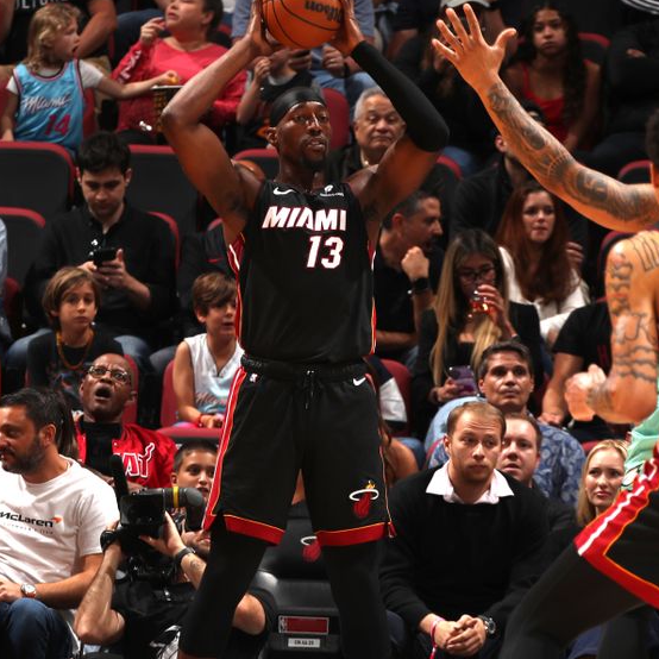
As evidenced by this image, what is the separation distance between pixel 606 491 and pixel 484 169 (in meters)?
5.83

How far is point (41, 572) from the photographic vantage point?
1375cm

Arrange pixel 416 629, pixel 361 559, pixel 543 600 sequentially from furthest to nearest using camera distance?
pixel 416 629, pixel 361 559, pixel 543 600

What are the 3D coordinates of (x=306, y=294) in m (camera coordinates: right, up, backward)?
(-0.07, 0.11, -10.25)

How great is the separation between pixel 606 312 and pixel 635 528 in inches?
333

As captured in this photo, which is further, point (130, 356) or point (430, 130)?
point (130, 356)

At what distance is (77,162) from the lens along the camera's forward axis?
59.0ft

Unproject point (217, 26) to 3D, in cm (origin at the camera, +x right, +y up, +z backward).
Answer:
(-72, 193, -2085)

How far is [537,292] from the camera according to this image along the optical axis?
1752 cm

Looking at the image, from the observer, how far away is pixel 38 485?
1383 cm

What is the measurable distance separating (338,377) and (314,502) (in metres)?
0.40

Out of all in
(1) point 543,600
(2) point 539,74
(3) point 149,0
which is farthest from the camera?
(3) point 149,0

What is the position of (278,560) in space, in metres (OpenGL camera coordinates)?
(-0.22, -1.01, -14.25)

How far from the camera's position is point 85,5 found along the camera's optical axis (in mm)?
21938

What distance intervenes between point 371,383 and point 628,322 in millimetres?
2838

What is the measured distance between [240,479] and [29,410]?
3818 mm

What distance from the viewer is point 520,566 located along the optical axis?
13.6 metres

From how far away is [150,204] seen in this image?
19.3 metres

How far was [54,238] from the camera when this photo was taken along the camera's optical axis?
1772cm

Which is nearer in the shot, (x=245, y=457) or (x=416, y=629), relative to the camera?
(x=245, y=457)

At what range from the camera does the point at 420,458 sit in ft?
52.1

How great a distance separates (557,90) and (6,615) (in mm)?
7553
